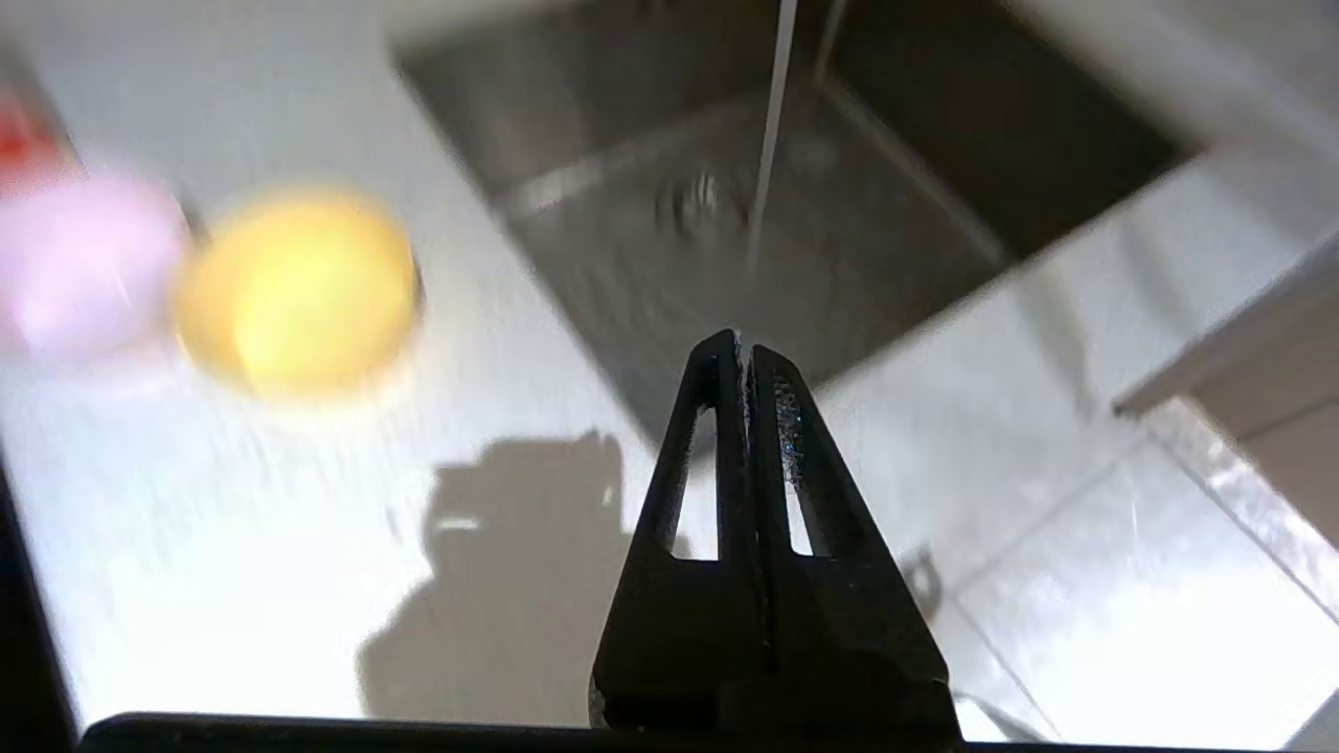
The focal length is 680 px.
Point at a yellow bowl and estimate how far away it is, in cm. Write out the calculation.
Pixel: (295, 304)
Opposite edges: (174, 304), (415, 285)
Size in the image = sqrt((415 - 174)**2 + (304 - 285)**2) = 242 px
Actual size ~ 13.3 cm
Distance = focal length * actual size / size in the image = 680 * 13.3 / 242 = 37.4 cm
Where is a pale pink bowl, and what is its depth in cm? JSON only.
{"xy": [95, 236], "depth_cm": 40.6}
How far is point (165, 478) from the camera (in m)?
0.350
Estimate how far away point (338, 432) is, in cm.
36.7
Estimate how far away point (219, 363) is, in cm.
38.1
